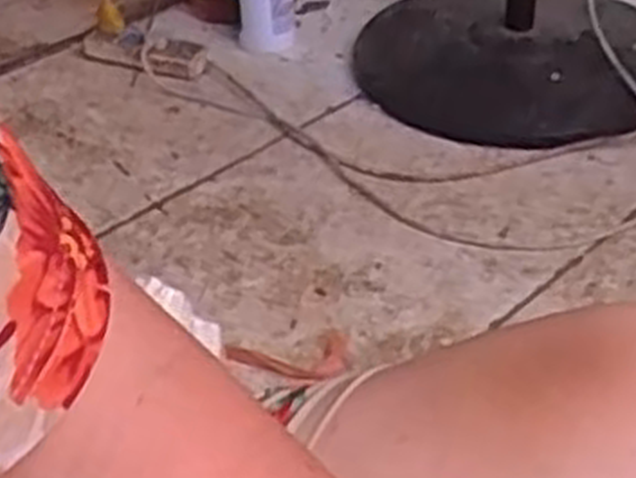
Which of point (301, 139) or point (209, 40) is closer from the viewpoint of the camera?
point (301, 139)

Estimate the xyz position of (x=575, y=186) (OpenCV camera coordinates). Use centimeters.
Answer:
(30.1, -6.1, 126.5)

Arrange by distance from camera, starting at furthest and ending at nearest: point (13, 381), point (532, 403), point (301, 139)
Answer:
point (301, 139)
point (532, 403)
point (13, 381)

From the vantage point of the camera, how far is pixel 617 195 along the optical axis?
1.25 metres

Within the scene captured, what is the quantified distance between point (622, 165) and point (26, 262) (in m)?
1.14

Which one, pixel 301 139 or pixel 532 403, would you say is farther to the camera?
pixel 301 139

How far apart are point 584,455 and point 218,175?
104.8 centimetres

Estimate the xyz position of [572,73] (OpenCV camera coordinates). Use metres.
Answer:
(0.329, -0.214, 1.393)

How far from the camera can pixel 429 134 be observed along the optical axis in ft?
4.50

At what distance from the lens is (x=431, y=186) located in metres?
1.27

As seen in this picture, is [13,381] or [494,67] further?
[494,67]

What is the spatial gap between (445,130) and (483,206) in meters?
0.18

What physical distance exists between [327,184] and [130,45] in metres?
0.43

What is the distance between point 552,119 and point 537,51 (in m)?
0.15

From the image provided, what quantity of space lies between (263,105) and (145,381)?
1.22 m

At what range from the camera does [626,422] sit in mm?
303

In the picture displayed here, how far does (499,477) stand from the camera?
0.30 meters

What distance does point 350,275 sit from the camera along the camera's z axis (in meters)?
1.14

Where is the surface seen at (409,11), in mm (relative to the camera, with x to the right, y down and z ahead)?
(139, -344, 1631)

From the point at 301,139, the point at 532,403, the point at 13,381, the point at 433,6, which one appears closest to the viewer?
the point at 13,381

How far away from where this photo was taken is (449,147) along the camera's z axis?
133.8cm

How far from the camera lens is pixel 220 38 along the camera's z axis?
166.7cm

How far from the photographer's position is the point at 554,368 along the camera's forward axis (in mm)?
319
